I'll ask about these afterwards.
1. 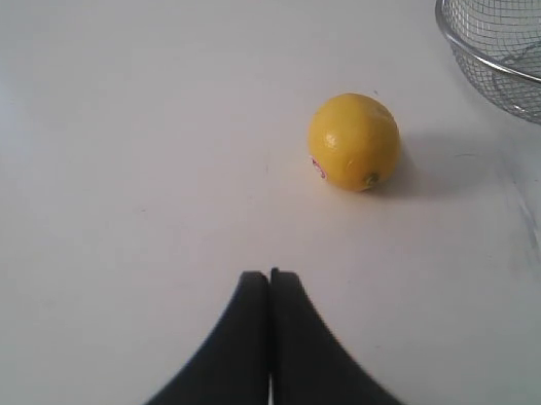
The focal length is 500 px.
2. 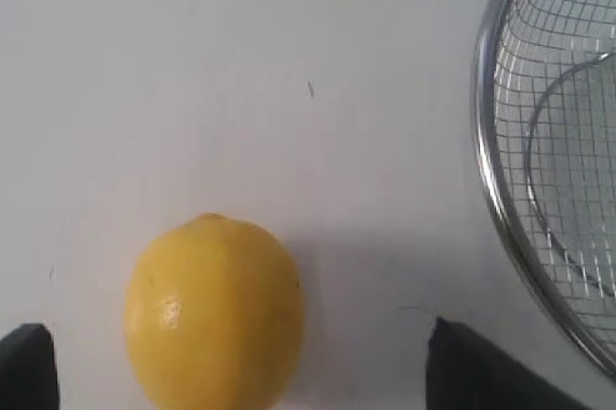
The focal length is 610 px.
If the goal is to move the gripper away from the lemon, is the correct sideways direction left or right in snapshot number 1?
left
